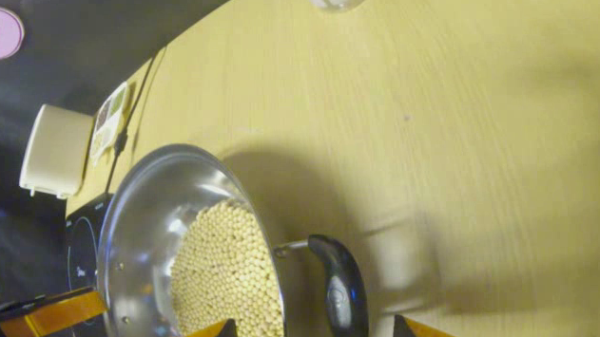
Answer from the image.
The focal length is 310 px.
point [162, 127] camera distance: 42.7 centimetres.
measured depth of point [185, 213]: 30.3 centimetres.
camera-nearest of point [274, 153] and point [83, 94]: Point [274, 153].
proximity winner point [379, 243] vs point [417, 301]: Point [417, 301].
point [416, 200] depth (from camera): 19.4 centimetres.
